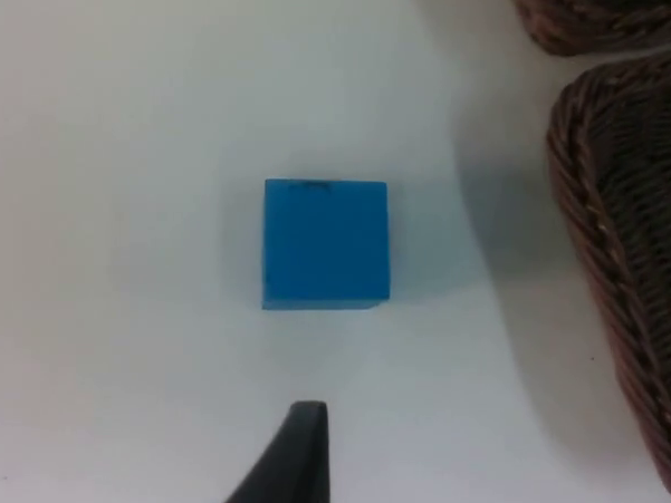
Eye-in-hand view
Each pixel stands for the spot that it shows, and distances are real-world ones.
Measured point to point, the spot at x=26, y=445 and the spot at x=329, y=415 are 5.0 inches apart.
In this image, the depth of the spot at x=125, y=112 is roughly 12.7 inches.
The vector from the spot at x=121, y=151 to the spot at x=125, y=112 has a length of 0.8 inches.
